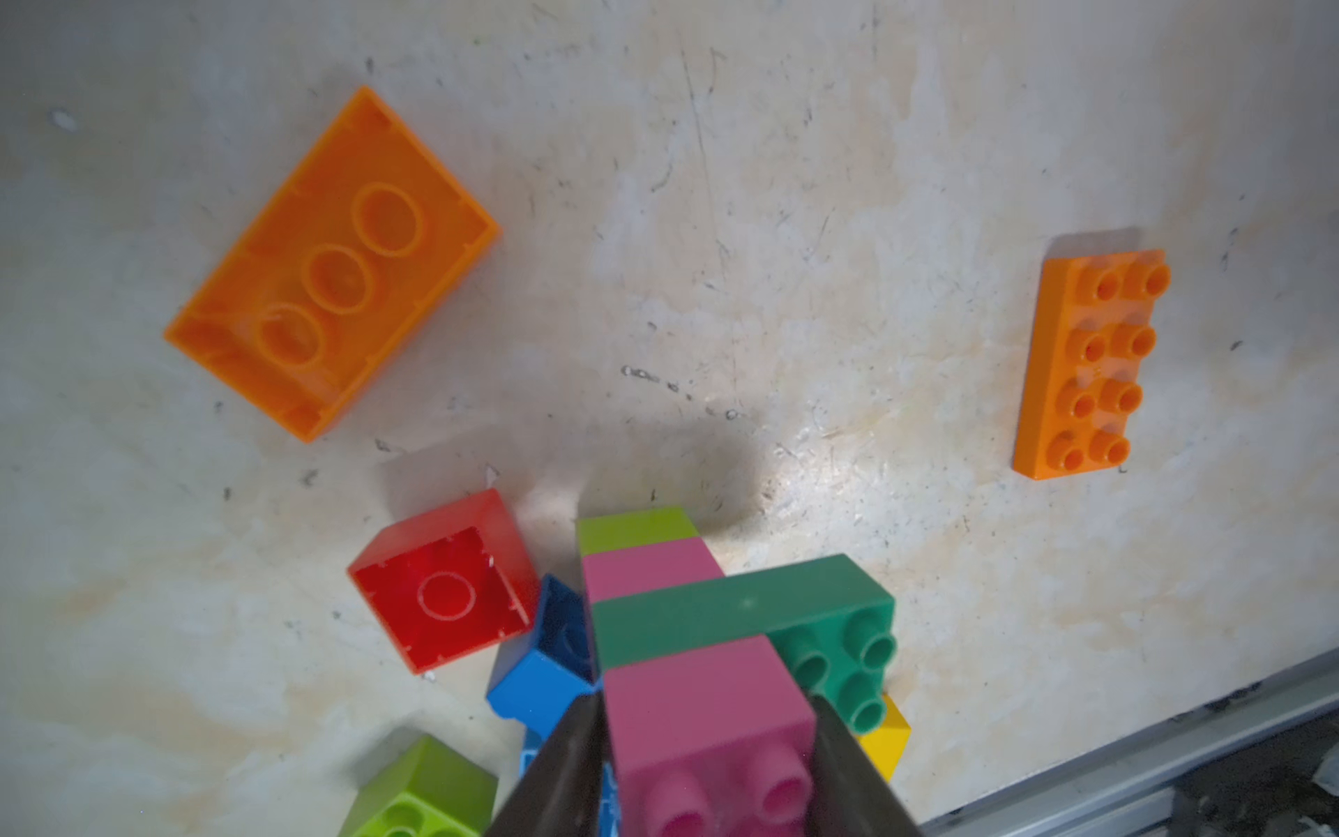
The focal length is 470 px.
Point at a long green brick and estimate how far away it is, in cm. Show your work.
Pixel: (648, 527)
Endpoints: (577, 539), (689, 519)
Size in the image = sqrt((689 - 577)^2 + (539 - 519)^2) = 114 px
Actual size ≈ 3.0 cm
Distance from the camera = focal length * actual size / size in the image = 470 * 3.0 / 114 = 12.4 cm
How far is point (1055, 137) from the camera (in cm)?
12.4
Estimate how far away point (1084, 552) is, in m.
0.17
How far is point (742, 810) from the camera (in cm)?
7.2
